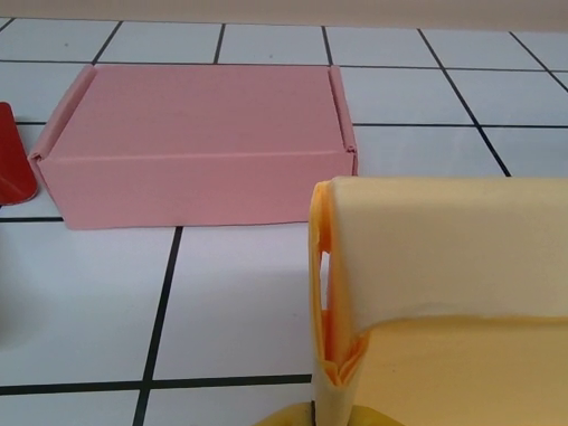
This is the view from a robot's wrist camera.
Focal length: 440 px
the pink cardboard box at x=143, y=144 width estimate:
0.152 m.
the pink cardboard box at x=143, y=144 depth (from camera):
0.212 m.
